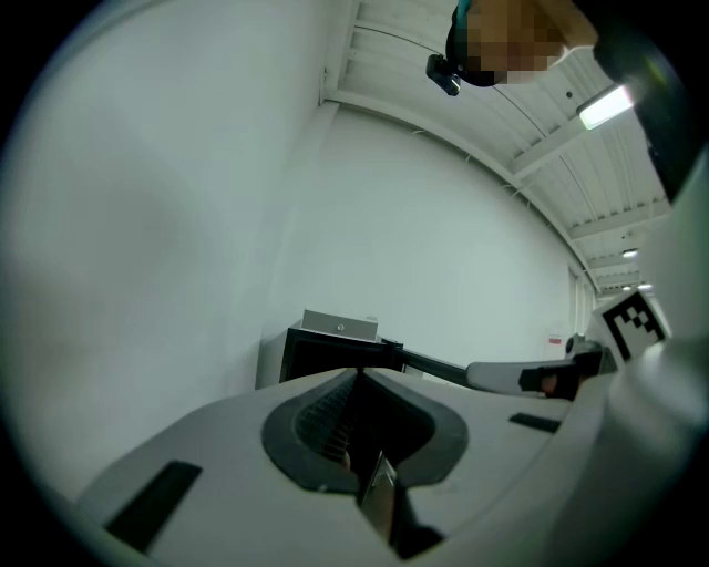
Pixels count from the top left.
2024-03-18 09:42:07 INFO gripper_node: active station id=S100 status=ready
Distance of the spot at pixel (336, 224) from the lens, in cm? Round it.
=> 92
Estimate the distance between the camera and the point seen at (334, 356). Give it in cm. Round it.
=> 52
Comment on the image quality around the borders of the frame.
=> The fisheye lens leaves dark, curved vignetting in the corners, and the right edge is blurry.
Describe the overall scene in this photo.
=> A wide-angle view shows a pale gripper with dark jaws in the foreground, inside a room with plain white walls and a white beamed ceiling. Behind it are a black box-like object with a grey metal piece on top and, to the right, another grey device with a black-and-white square marker. A person wearing a dark cap with a small device on it leans in at the top, with their face pixelated.
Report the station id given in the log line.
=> S100
